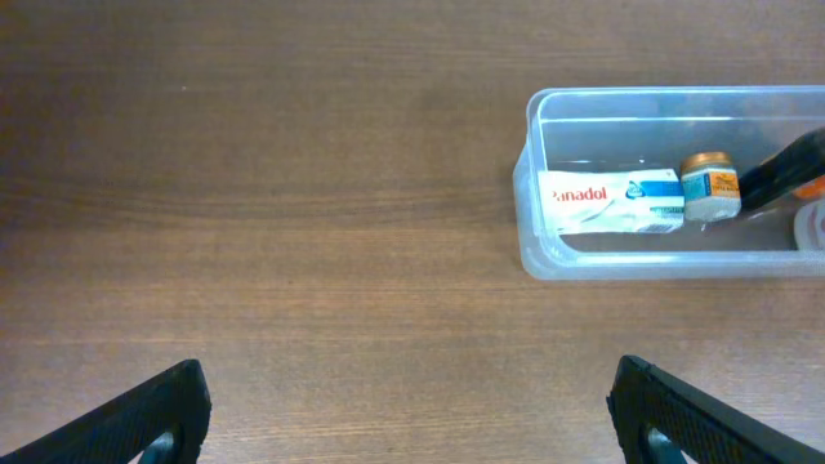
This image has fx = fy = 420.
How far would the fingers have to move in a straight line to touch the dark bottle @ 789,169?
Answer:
The dark bottle @ 789,169 is 37 centimetres away.
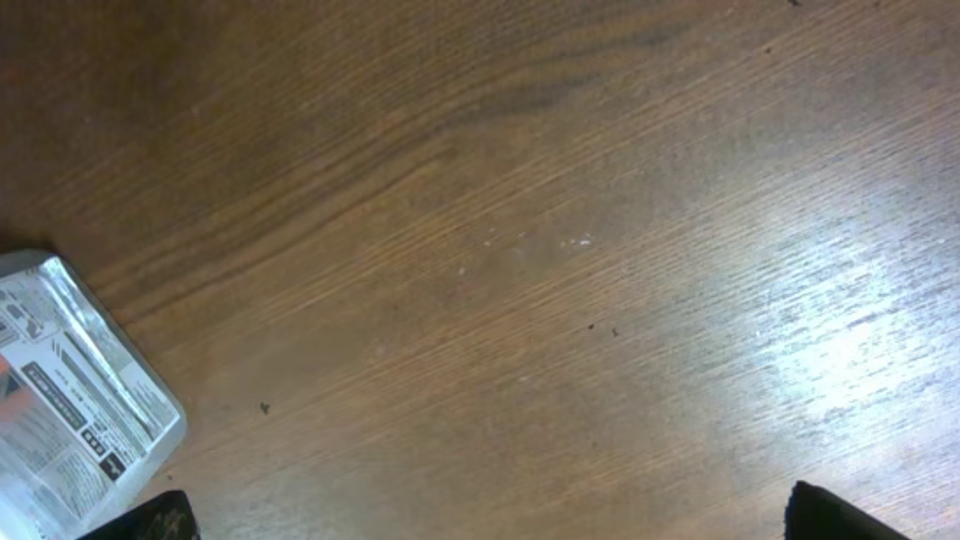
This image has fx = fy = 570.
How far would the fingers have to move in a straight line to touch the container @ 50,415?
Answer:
The container @ 50,415 is 20 centimetres away.
